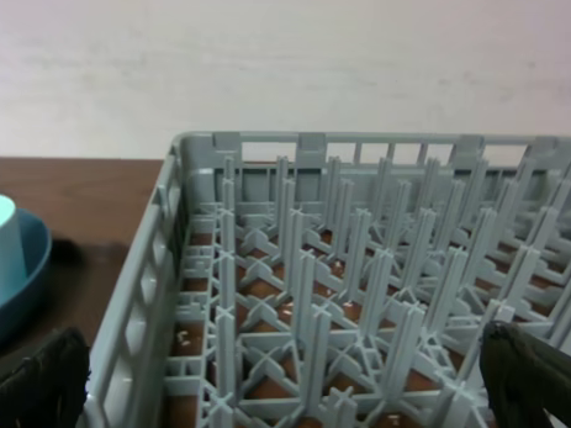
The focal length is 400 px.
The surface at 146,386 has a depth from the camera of 22.6 cm.
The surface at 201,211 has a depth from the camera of 45.0 cm.
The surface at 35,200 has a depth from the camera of 47.9 cm.
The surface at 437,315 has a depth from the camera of 30.2 cm.
